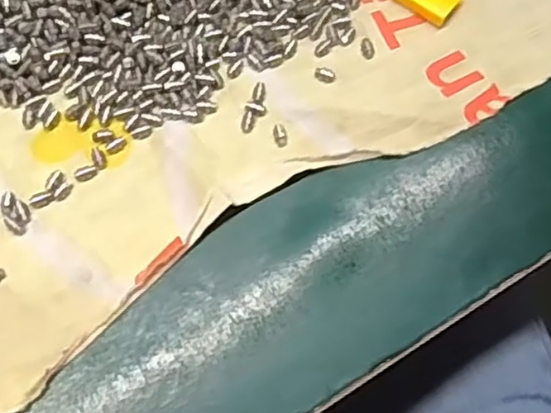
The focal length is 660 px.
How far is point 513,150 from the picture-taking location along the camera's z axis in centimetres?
32.1

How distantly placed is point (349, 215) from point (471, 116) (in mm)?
80

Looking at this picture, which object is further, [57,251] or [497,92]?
[497,92]

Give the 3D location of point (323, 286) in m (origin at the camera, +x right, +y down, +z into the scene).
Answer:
(0.021, 0.034, 0.297)

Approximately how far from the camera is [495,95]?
0.329 m

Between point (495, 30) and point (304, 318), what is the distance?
181mm

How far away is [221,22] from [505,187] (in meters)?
0.162

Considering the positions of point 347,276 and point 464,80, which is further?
point 464,80

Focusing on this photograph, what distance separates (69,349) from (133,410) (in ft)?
0.120

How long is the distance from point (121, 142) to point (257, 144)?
0.216 ft

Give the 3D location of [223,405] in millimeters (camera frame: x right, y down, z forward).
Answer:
(-21, 81, 281)

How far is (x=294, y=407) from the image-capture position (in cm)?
28.2

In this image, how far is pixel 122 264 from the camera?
0.296 meters

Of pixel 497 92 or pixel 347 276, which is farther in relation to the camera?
pixel 497 92

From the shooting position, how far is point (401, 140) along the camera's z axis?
0.316m

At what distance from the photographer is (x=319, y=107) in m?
0.324

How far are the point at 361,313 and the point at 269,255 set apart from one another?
0.047 m

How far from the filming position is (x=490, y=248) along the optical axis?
0.306 m

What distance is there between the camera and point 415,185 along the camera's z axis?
0.314m

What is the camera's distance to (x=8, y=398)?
276mm

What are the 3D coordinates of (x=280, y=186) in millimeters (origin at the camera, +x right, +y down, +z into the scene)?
(2, -10, 307)
